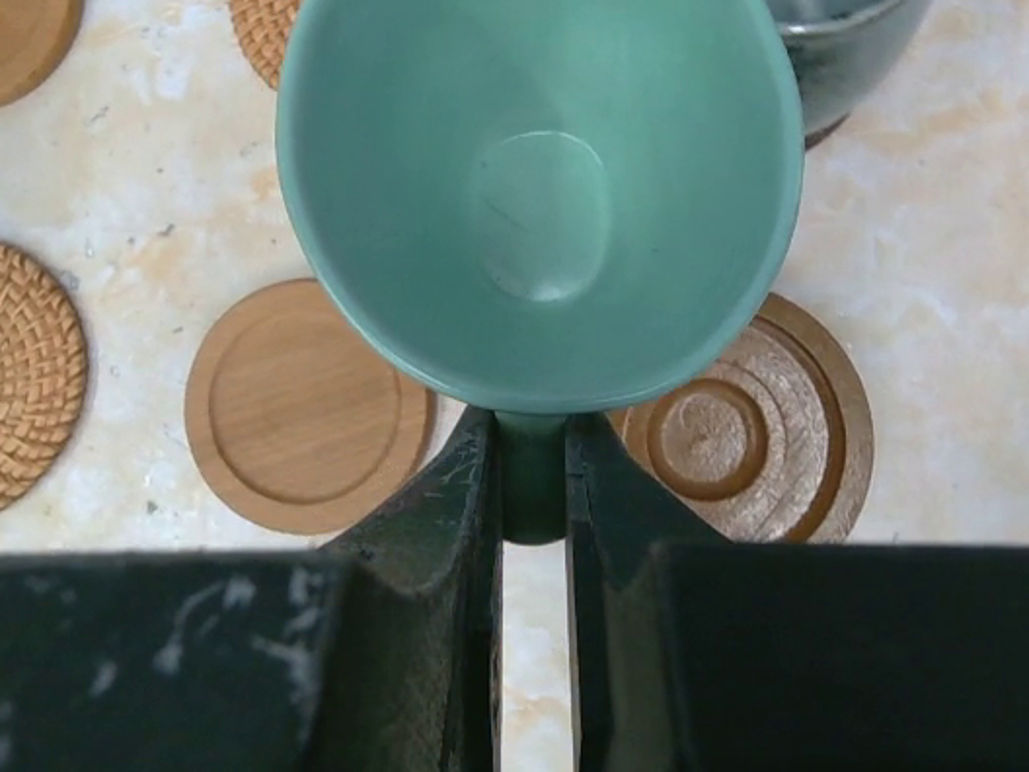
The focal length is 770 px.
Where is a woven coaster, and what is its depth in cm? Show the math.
Pixel: (12, 338)
Edge pixels: (14, 250), (14, 500)
Size in pixels = 500 - 250 = 250 px
Actual size ≈ 9.1 cm
Depth = focal length * actual size / size in pixels = 770 * 9.1 / 250 = 28.0 cm
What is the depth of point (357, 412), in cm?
26.9
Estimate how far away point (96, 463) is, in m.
0.279
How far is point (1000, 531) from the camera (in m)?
0.257
